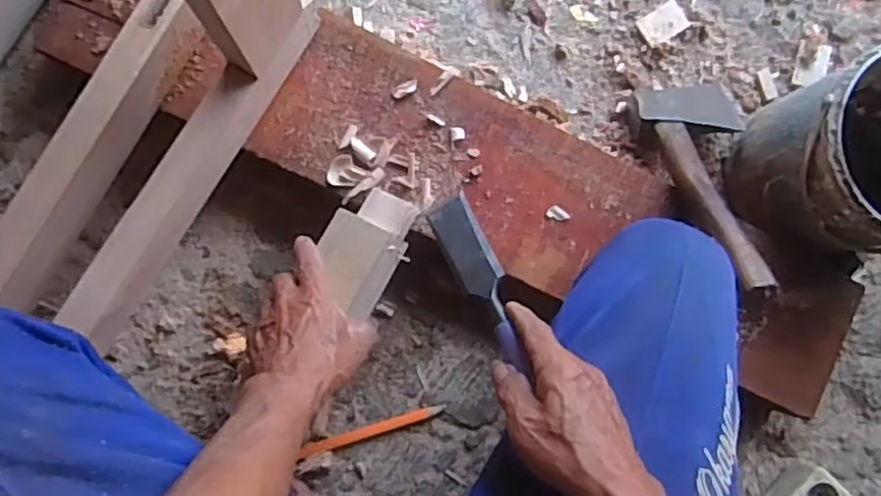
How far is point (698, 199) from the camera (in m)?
0.662
